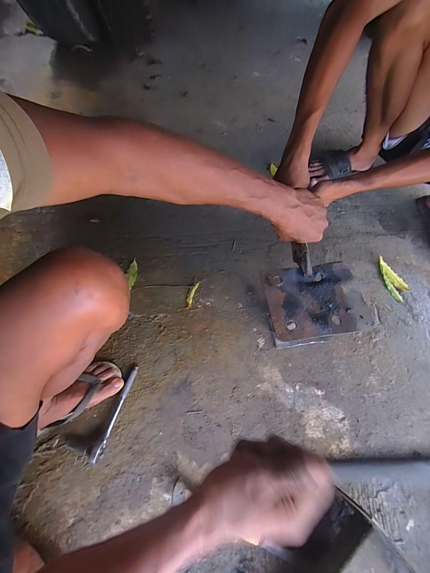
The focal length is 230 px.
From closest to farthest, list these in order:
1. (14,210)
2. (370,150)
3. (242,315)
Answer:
(14,210) < (242,315) < (370,150)

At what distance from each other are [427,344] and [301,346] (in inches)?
12.89

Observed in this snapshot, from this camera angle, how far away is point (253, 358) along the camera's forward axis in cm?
57.5

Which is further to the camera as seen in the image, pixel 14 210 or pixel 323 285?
pixel 323 285

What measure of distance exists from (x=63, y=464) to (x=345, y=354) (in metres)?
0.679

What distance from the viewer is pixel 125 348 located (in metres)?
0.574

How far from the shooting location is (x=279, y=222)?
1.194 feet

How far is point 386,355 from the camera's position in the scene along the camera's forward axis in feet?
1.905

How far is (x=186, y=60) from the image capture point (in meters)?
1.023

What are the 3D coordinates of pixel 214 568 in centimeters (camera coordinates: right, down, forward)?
(-0.1, 51.5, 42.1)

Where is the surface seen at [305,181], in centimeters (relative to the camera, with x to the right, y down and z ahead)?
(17.1, -20.0, 43.8)

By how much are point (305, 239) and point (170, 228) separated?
0.438 meters

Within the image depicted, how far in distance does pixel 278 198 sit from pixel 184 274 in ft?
1.234

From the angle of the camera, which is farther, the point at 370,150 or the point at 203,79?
the point at 203,79

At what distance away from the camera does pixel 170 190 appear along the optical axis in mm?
271

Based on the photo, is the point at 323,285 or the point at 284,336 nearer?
the point at 284,336

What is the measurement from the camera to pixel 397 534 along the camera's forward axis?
17.69 inches

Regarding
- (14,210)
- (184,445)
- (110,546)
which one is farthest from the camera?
(184,445)

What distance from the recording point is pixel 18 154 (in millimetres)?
163

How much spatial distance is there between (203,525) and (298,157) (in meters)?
0.527

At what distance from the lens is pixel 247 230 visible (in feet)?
2.350

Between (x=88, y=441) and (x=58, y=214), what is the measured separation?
0.641 metres

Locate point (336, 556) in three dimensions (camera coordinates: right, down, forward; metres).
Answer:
(0.201, 0.446, 0.382)
